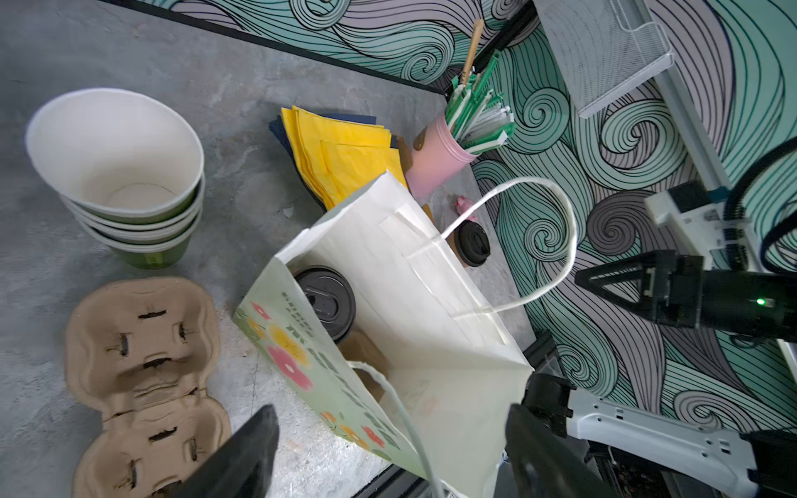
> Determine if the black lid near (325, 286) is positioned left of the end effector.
yes
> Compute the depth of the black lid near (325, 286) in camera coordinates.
0.306m
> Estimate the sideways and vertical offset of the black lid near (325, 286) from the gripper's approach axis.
left by 0.071m; down by 0.077m
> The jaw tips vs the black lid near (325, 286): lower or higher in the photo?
lower
